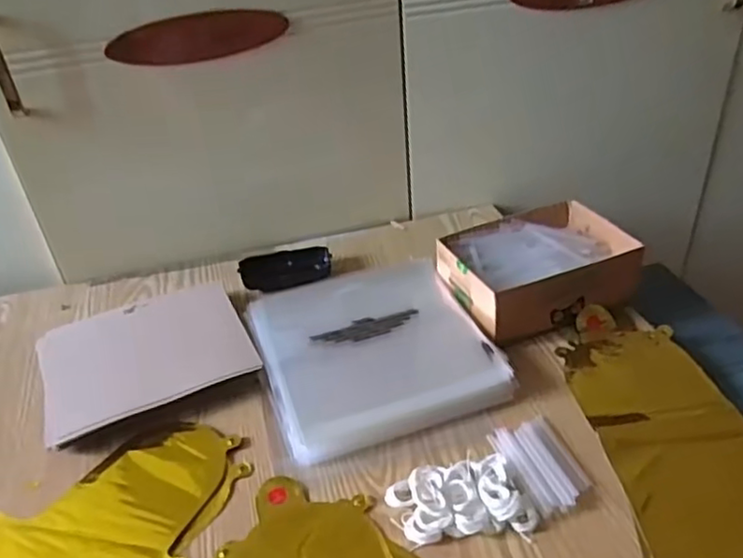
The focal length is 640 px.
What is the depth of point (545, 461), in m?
0.52
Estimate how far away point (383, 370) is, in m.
0.64
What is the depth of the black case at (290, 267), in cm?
77.8
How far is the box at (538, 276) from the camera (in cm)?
70.7
